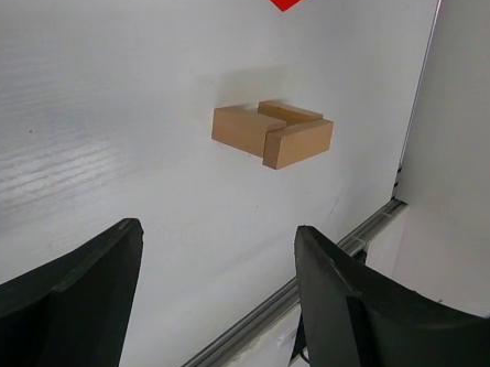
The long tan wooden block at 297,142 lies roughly seven inches from the fingertips.
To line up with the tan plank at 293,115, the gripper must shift right.
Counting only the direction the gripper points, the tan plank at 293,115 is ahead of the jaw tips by seven inches.
